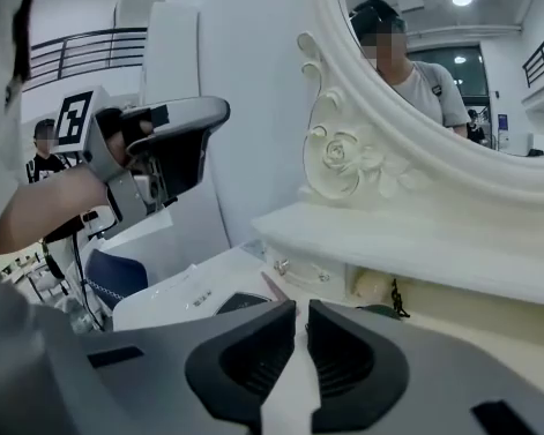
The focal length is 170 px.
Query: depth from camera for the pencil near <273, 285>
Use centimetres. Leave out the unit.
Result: 26.6
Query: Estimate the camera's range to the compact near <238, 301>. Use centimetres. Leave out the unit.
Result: 23.0
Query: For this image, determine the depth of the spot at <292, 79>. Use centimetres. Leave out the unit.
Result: 31.0
